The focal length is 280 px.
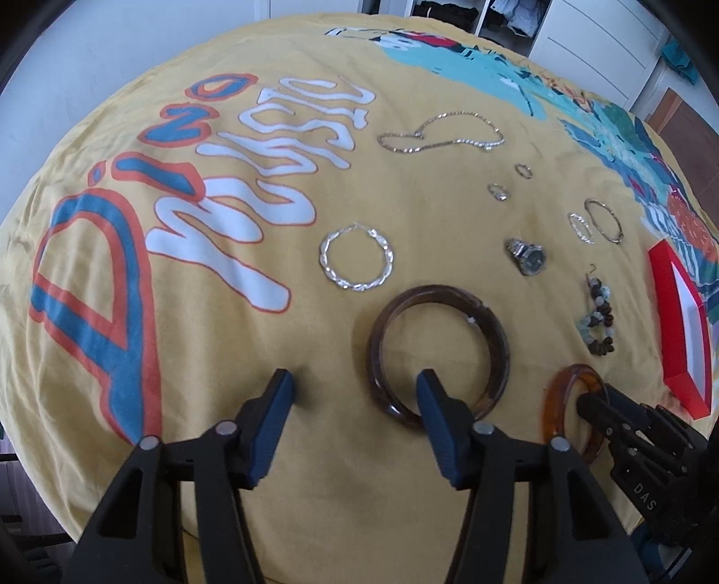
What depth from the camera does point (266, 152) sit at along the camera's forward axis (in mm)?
170

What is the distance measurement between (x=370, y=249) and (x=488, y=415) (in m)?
0.109

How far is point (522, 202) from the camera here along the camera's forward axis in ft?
0.649

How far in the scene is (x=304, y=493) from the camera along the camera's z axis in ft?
0.315

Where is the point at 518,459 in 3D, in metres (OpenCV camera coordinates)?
(0.049, 0.047, 0.062)

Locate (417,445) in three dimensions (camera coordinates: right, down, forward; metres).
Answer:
(0.028, 0.065, 0.112)

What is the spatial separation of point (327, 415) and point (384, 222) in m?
0.113

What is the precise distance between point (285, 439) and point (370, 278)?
89mm

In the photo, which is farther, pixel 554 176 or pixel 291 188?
pixel 554 176

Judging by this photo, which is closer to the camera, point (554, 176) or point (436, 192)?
point (436, 192)

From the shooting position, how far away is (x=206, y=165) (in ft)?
0.507

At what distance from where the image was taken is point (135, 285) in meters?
0.118

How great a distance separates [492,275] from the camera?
157 mm

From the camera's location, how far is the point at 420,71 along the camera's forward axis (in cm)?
29.3

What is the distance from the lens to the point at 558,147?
0.264m

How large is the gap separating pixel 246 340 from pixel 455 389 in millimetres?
102

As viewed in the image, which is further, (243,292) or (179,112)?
(179,112)
